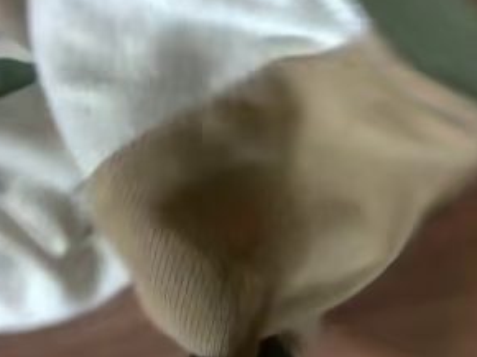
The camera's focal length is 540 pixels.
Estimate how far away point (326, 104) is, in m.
0.104
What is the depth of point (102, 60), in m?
0.107
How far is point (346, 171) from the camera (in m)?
0.109
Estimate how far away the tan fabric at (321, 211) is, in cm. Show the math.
Actual span ~ 5.1 cm
Endpoints: (240, 83), (366, 282)
Span in the image = sqrt((366 - 240)**2 + (282 - 83)**2) = 236 px
Distance from the camera = focal length * actual span / span in the image = 540 * 5.1 / 236 = 11.7 cm
